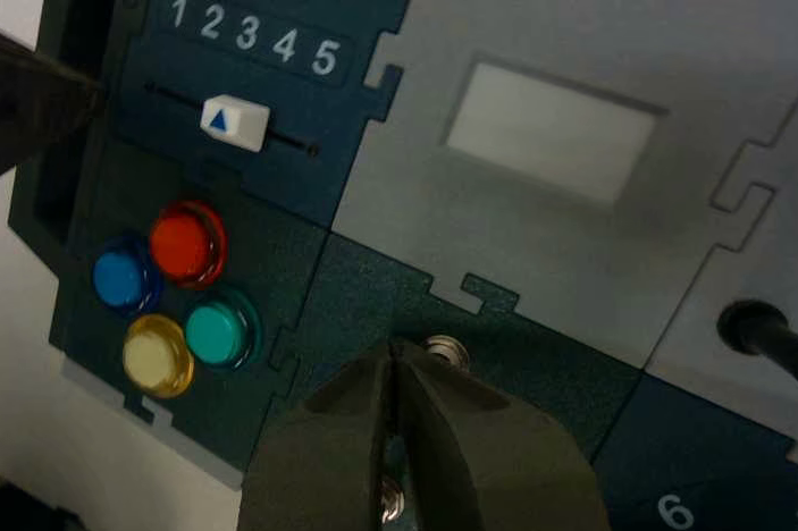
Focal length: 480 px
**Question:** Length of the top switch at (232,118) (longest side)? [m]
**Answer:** 0.02 meters

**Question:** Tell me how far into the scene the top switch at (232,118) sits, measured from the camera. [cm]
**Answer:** 15 centimeters

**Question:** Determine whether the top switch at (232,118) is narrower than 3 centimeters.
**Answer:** Yes

